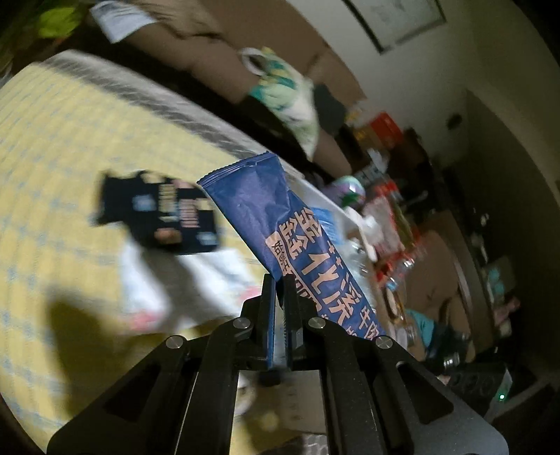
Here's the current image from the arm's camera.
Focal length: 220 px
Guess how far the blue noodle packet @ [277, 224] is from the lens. The distance from the camera to the blue noodle packet @ [277, 224] is 12.3 centimeters.
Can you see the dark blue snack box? yes
